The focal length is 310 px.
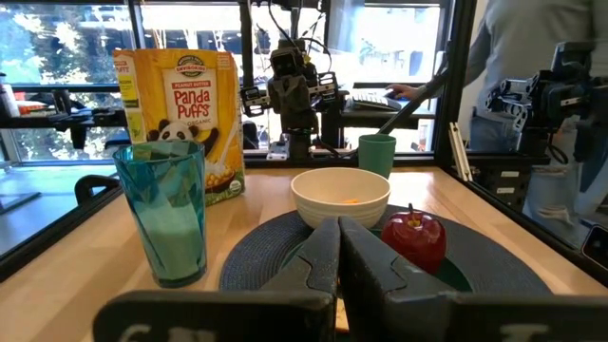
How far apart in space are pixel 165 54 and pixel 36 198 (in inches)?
123.65

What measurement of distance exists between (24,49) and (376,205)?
4.262m

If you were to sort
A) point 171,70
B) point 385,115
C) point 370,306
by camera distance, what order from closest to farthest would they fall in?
point 370,306 < point 171,70 < point 385,115

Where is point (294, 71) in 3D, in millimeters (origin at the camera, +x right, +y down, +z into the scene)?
(-24, -196, 588)

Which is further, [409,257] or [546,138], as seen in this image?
[546,138]

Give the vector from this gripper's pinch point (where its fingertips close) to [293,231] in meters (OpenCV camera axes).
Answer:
(-0.031, 0.070, 0.368)

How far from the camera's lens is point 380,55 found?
3378mm

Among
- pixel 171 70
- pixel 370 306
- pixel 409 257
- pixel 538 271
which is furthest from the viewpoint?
pixel 171 70

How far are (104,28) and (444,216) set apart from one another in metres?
3.829

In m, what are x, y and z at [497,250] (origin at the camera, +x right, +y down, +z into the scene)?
(0.262, 0.105, 0.419)

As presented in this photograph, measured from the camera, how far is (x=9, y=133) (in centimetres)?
329.7

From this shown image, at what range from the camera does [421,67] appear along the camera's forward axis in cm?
343.4

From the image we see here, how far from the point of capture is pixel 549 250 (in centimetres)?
42.8

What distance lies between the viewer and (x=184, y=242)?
13.55 inches

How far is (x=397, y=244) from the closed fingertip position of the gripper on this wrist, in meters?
0.211

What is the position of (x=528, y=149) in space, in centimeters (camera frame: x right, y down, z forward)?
(56.8, -6.2, 77.9)

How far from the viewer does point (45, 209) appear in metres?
2.464

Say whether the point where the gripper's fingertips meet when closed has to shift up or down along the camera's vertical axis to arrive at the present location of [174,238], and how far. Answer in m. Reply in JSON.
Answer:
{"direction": "down", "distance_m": 0.053}

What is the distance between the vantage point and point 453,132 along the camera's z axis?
0.733 metres

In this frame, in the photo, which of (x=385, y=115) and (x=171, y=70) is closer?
(x=171, y=70)

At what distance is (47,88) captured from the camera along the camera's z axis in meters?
3.271

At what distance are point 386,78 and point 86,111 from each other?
285.0 centimetres

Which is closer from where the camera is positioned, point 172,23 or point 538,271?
point 538,271

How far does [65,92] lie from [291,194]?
2.321 metres

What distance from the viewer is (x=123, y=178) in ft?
0.998

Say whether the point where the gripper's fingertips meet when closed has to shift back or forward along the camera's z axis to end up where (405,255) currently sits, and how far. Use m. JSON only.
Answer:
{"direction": "forward", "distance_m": 0.185}
